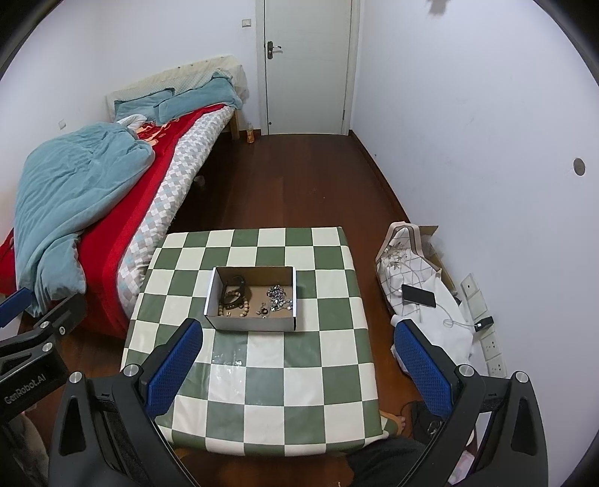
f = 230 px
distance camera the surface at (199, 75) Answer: 1.53 m
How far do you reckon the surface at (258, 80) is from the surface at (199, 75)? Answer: 0.58 m
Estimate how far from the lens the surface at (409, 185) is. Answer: 1.22 m
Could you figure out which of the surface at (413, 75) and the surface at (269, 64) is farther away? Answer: The surface at (269, 64)
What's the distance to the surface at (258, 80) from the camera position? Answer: 1.72 m
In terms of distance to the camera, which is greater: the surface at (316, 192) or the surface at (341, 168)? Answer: The surface at (341, 168)
